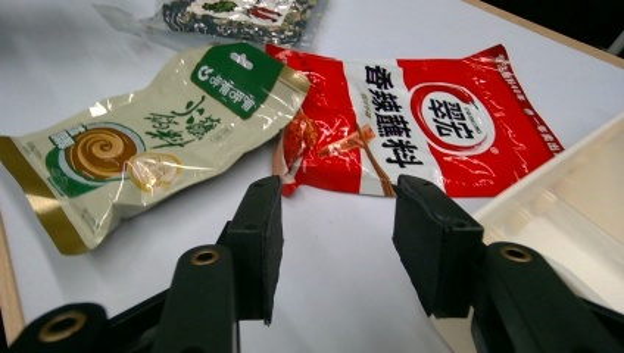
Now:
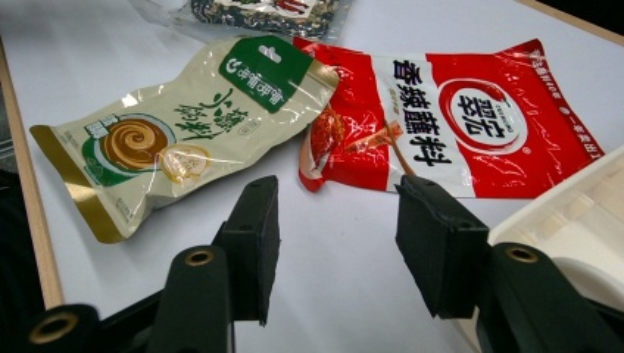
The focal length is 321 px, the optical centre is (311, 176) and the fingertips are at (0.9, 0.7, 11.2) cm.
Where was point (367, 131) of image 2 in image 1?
[339, 135]
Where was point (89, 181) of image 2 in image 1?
[52, 192]
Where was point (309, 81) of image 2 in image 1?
[281, 87]
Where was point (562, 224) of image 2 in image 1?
[528, 220]
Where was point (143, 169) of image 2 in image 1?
[110, 178]
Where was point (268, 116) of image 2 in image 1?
[241, 122]
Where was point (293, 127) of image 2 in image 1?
[266, 132]
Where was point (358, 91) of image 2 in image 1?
[330, 96]
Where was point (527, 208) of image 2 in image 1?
[493, 204]
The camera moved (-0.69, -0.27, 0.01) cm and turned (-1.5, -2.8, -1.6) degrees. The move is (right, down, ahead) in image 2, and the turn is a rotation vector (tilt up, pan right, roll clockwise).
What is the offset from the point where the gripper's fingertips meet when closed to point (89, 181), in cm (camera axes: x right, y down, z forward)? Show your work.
Match in image 1: (52, 192)
Lens distortion: small
Corrected for the turn = (52, 192) rotated by (1.5, 2.8, 1.6) degrees = (77, 176)
Disparity in x = 77 - 89 = -12 px
Pixels from centre = 77 - 311 = -234 px
Depth = (focal length * move right - pixels from centre * move ahead) / disparity = (321 * (-0.69) - (-234) * 0.01) / (-12) = (-221.49 - (-2.34)) / (-12) = -219.15 / (-12) = 18.3 cm
Right of the camera = (x - centre x) * depth / focal length = (89 - 311) * 18.3 / 321 = -12.7 cm
Down from the camera = (y - centre y) * depth / focal length = (181 - 176) * 18.3 / 321 = 0.3 cm
Offset = (right, down, depth) - fingertips = (-12.7, 0.3, 18.3) - (0.9, 0.7, 11.2) = (-13.6, -0.4, 7.1) cm
If I closed now, would that point be between the fingertips? no
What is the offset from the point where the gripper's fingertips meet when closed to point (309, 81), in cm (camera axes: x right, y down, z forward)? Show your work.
Match in image 1: (281, 87)
Lens distortion: small
Corrected for the turn = (281, 87) rotated by (1.5, 2.8, 1.6) degrees = (299, 78)
Disparity in x = 299 - 309 = -10 px
Pixels from centre = 299 - 311 = -12 px
Depth = (focal length * move right - pixels from centre * move ahead) / disparity = (321 * (-0.69) - (-12) * 0.01) / (-10) = (-221.49 - (-0.12)) / (-10) = -221.37 / (-10) = 22.1 cm
Right of the camera = (x - centre x) * depth / focal length = (309 - 311) * 22.1 / 321 = -0.1 cm
Down from the camera = (y - centre y) * depth / focal length = (81 - 176) * 22.1 / 321 = -6.5 cm
Offset = (right, down, depth) - fingertips = (-0.1, -6.5, 22.1) - (0.9, 0.7, 11.2) = (-1.0, -7.2, 10.9) cm
If I closed now, would that point be between the fingertips? no
